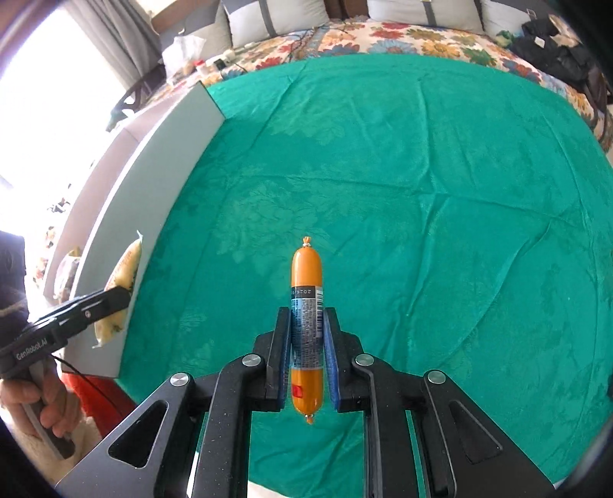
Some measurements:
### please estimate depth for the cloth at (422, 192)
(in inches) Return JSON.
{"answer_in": 7.5}

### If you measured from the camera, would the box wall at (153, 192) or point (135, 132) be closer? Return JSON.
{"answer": "box wall at (153, 192)"}

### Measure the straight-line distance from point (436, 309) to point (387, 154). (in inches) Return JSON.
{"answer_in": 6.2}

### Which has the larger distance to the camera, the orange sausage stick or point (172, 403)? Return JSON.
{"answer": "orange sausage stick"}

